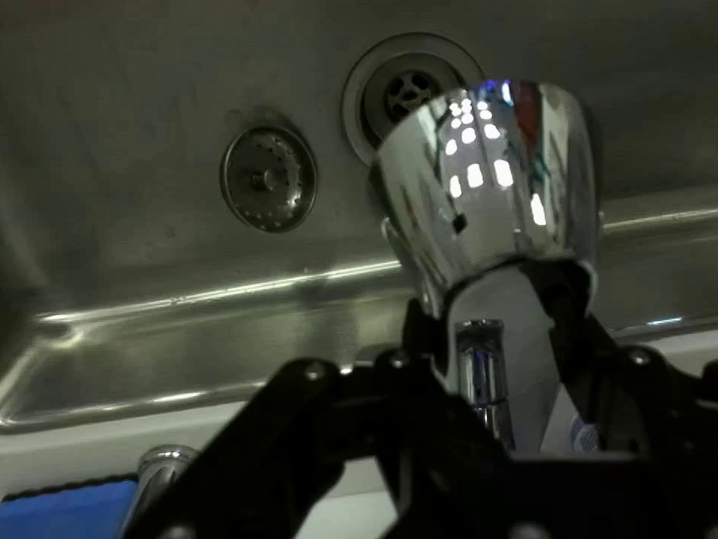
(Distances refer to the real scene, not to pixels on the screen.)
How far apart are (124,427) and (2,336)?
14.6 centimetres

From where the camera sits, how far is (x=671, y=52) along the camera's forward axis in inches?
15.32

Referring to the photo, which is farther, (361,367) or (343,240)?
(343,240)

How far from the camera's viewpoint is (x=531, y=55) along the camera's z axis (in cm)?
39.3

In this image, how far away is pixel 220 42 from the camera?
39.3 cm

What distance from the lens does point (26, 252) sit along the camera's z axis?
46.7 cm

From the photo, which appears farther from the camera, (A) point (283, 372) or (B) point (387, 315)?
(B) point (387, 315)

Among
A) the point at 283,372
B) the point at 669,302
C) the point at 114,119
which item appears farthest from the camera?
the point at 114,119

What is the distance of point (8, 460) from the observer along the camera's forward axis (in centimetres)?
39.7

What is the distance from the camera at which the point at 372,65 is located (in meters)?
0.399

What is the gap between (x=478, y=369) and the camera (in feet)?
0.507

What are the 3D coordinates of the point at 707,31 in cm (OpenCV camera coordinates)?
(25.1, -17.1, 38.1)

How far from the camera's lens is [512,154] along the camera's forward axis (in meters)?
0.135

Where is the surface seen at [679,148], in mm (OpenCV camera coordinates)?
(254, -96, 422)

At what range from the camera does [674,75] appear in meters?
0.396

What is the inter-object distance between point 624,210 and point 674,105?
87 mm

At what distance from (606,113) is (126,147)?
1.214 feet

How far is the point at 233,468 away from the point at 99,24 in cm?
39.1

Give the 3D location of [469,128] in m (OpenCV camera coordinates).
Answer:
(0.028, -0.036, 0.138)

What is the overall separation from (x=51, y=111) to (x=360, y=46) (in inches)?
9.16

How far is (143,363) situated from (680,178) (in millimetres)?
452

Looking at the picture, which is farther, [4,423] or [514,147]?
[4,423]

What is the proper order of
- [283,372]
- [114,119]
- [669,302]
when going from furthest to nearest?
[114,119]
[669,302]
[283,372]
